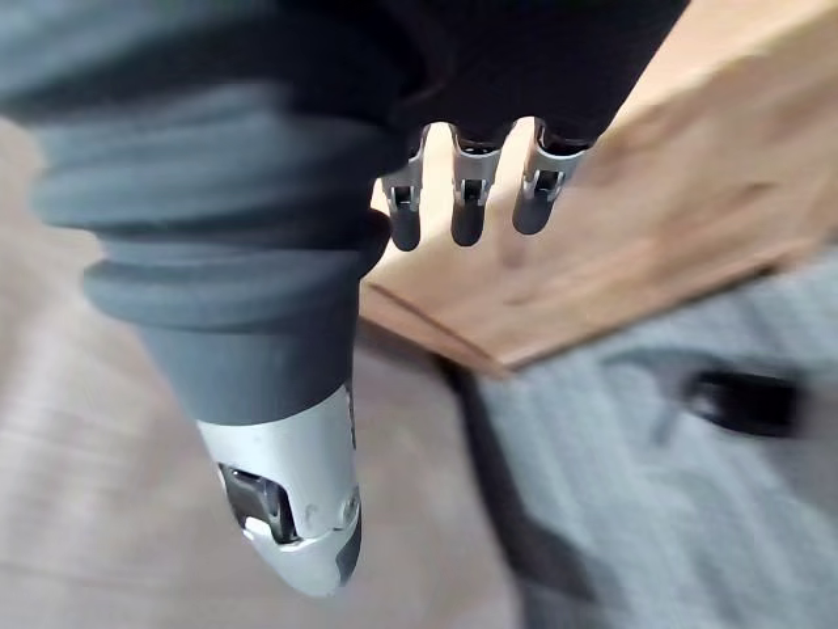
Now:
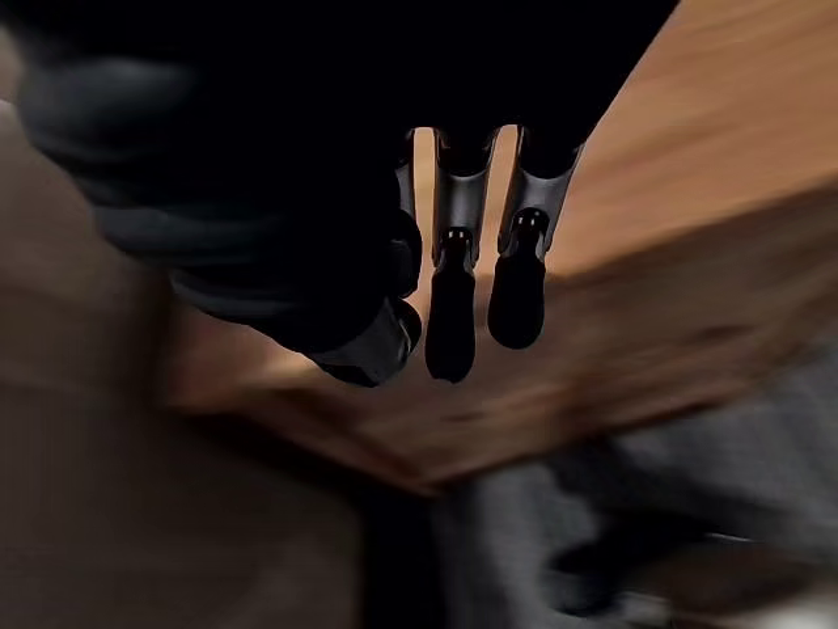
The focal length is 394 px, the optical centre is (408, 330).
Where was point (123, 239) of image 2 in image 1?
on the gripper
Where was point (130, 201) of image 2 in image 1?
on the gripper
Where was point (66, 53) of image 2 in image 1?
on the gripper
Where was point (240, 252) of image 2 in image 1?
on the gripper
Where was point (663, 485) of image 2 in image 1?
[740, 371]
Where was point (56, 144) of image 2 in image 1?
on the gripper
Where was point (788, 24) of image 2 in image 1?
out of view
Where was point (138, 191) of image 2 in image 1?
on the gripper
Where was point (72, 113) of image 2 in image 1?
on the gripper
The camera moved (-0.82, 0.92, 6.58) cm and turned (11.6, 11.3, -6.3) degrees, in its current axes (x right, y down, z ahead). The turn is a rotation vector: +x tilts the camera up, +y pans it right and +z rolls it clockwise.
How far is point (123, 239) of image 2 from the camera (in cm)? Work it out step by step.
Same point in image 1: it moves with the camera, so can't triangulate
Estimated depth ≈ 5.3 cm
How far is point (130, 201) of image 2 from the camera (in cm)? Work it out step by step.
Same point in image 1: it moves with the camera, so can't triangulate
Estimated depth ≈ 4.9 cm
